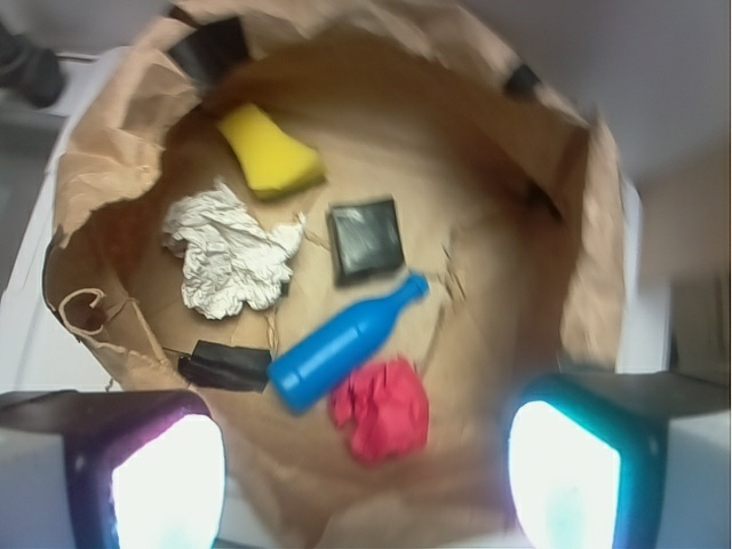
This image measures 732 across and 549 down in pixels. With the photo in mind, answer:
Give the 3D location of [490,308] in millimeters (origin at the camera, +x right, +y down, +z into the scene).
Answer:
(93, 18, 246)

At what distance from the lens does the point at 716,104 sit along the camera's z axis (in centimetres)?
18.5

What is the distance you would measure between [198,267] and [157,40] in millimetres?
101

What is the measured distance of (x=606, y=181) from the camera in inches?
5.58

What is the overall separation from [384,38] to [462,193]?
115 mm

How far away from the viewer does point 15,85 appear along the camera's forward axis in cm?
23.6

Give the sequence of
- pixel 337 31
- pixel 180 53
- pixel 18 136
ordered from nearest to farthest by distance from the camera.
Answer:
1. pixel 180 53
2. pixel 337 31
3. pixel 18 136

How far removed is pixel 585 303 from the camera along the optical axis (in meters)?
0.14

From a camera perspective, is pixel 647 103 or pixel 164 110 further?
pixel 647 103

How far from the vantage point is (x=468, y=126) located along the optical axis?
232 millimetres

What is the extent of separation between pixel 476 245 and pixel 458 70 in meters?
0.11

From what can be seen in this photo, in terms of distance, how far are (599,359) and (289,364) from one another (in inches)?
5.72

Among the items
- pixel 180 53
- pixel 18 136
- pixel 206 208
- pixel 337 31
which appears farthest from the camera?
pixel 18 136

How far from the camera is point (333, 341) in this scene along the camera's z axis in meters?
0.21

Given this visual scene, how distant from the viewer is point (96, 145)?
0.471 ft

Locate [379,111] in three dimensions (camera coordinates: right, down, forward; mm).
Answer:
(21, -111, 247)

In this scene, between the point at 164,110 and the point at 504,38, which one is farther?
the point at 504,38

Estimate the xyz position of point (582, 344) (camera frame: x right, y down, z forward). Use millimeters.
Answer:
(90, 25, 140)

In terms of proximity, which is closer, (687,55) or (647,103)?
(687,55)

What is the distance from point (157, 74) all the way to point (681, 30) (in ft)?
0.79

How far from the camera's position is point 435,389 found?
9.29 inches

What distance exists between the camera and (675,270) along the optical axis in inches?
8.98

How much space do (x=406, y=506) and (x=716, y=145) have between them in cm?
26.9
